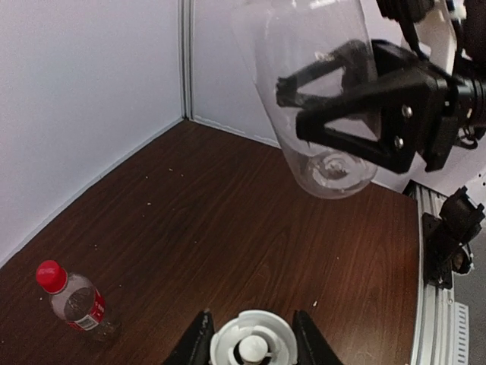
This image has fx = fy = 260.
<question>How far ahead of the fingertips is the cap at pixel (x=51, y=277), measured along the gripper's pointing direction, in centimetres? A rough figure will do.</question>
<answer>The approach depth from the fingertips to the cap at pixel (x=51, y=277) is about 7 centimetres.</answer>
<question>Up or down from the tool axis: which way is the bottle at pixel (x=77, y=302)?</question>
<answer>In the gripper's frame, pointing straight at the bottle at pixel (x=77, y=302) requires the gripper to move down.</answer>
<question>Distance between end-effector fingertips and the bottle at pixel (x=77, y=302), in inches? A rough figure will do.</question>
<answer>The bottle at pixel (x=77, y=302) lies roughly 9 inches from the fingertips.</answer>
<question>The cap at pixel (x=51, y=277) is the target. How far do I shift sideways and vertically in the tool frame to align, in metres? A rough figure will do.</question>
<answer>To line the gripper up with the cap at pixel (x=51, y=277) in its own frame, it should move 0.19 metres left and 0.07 metres down.</answer>
